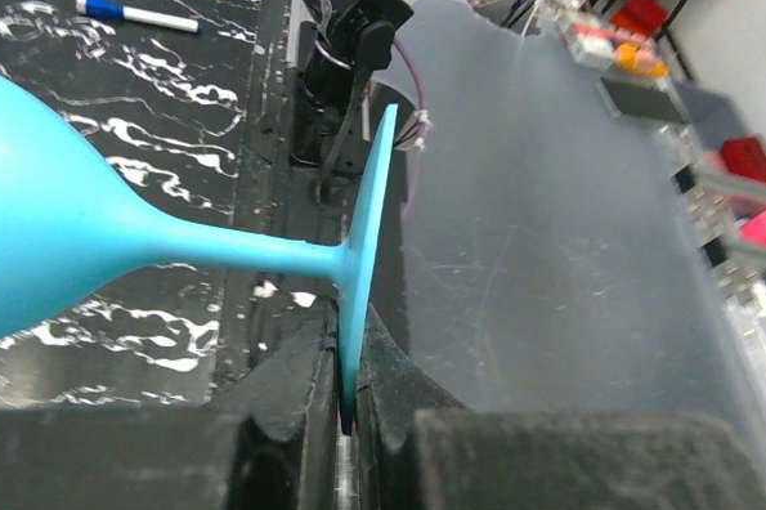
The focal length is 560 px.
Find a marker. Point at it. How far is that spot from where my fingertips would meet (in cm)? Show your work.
Where the fingertips would meet: at (344, 307), depth ≈ 14.9 cm
Marker: at (95, 7), depth ≈ 50.2 cm
Forward = object depth − fingertip depth = 50.2 − 14.9 = 35.3 cm
Right of the fingertips ≈ -23.1 cm
Down from the fingertips ≈ -23.1 cm
Total distance = √(forward² + right² + down²) = √(35.3² + (-23.1)² + (-23.1)²) = 48.1 cm
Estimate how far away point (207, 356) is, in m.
0.38
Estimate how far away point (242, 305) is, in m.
0.41
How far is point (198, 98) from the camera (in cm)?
50.2
